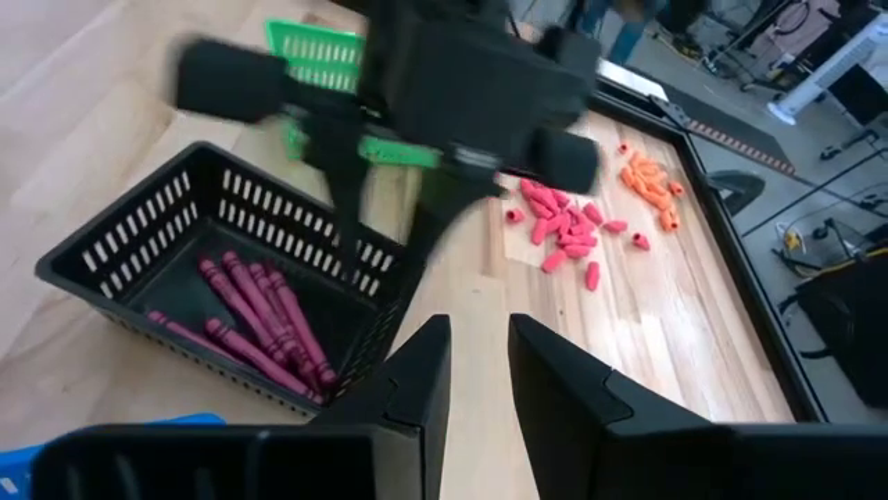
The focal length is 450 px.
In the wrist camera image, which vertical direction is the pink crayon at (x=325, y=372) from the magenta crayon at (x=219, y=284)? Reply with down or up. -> down
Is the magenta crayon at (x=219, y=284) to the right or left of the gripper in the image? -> left
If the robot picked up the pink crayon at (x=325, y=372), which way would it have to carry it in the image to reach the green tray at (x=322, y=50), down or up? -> up
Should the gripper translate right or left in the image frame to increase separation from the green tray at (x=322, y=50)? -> right
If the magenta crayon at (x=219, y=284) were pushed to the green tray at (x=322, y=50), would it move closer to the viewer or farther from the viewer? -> farther
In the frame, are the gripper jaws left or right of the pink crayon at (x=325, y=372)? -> right
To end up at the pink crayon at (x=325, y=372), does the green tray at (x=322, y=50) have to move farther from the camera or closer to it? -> closer
